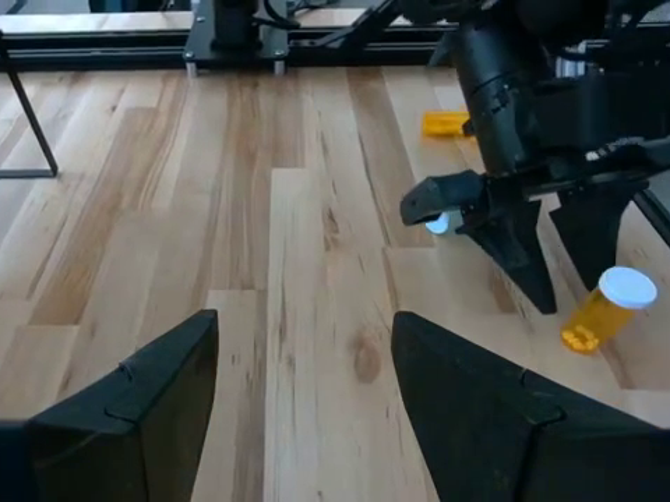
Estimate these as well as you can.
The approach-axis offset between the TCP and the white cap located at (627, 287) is 13.8 cm.
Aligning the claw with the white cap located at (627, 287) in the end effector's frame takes 19.2 cm to the right and 5.0 cm down.
